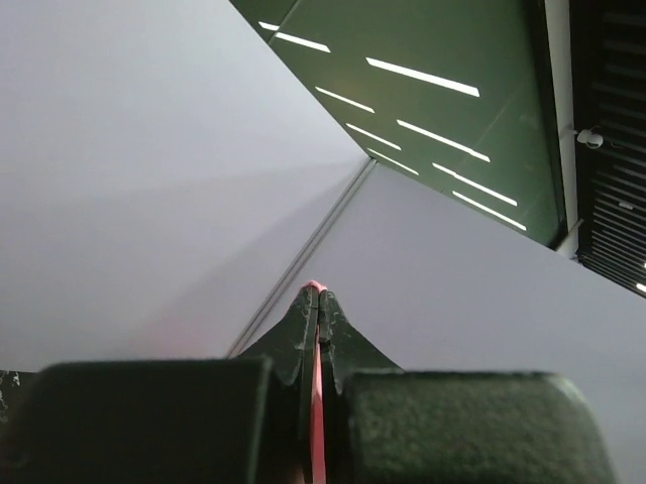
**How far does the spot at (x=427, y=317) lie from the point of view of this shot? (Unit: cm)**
106.8 centimetres from the camera.

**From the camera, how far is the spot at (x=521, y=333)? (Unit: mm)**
958 millimetres, roughly.

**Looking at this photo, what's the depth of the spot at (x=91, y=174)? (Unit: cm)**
Close to 77.2 centimetres.

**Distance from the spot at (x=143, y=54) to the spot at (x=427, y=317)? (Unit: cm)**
Best guess: 89.4 centimetres.

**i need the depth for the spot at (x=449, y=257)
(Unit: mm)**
About 1095 millimetres.

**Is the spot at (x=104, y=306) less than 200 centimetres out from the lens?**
Yes.

